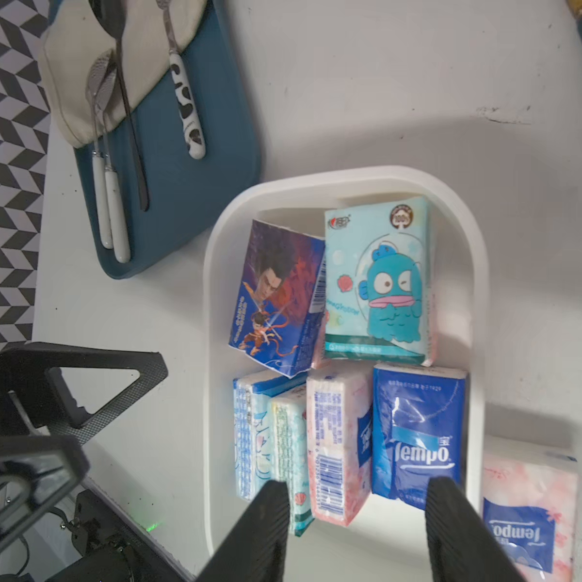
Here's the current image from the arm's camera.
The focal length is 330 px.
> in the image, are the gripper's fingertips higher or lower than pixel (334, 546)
Higher.
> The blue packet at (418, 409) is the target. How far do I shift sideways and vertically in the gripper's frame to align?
39 millimeters right, 26 millimeters down.
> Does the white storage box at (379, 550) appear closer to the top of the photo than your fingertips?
No.
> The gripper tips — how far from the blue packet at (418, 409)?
74 millimeters.
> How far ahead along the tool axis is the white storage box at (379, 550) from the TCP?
64 millimeters.
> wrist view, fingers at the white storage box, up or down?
Down.
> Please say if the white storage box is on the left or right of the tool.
Right.
